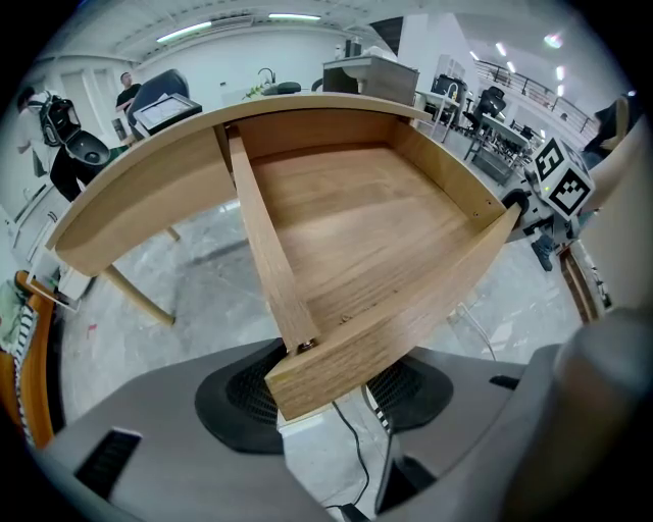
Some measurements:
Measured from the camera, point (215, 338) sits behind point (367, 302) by 0.25 m.
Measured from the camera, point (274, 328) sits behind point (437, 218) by 0.25 m.
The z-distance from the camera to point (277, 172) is 0.16 m.
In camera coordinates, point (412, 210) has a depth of 0.16 m.
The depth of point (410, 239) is 0.14 m.
